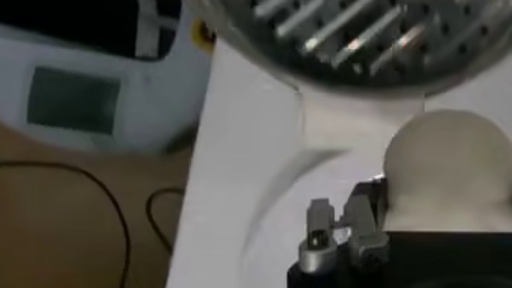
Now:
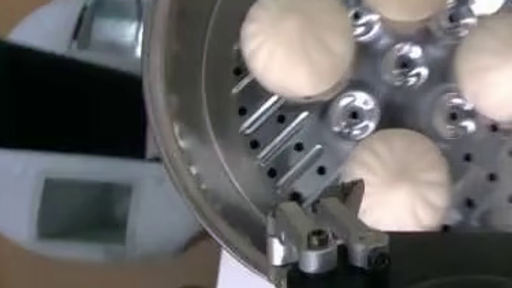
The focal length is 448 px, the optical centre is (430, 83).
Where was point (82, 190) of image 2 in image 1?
[72, 81]
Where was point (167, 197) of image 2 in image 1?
[153, 95]
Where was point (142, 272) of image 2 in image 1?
[126, 172]
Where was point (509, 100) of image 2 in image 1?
out of view
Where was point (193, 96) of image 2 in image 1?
out of view
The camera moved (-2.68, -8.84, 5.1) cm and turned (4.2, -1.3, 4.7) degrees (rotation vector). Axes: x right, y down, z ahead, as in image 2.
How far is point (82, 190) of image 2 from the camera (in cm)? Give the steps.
In image 1: (72, 81)
Lens distortion: small
With the camera's turn undone = (72, 81) rotated by (-4.2, 1.3, -4.7) degrees = (89, 142)
Shift in y = 142 - 190 = -48 px
Pixels from centre = 142 - 83 = 59 px
Depth = (focal length × move down - pixels from centre × move ahead) / shift = (448 × (-8.84) - 59 × 5.1) / (-48) = (-3960.32 - 300.9) / (-48) = -4261.22 / (-48) = 88.8 cm
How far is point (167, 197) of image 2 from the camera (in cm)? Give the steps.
In image 1: (153, 95)
Lens distortion: small
With the camera's turn undone = (153, 95) rotated by (-4.2, 1.3, -4.7) degrees = (168, 150)
Shift in y = 150 - 197 = -47 px
Pixels from centre = 150 - 83 = 67 px
Depth = (focal length × move down - pixels from centre × move ahead) / shift = (448 × (-8.84) - 67 × 5.1) / (-47) = (-3960.32 - 341.7) / (-47) = -4302.02 / (-47) = 91.5 cm
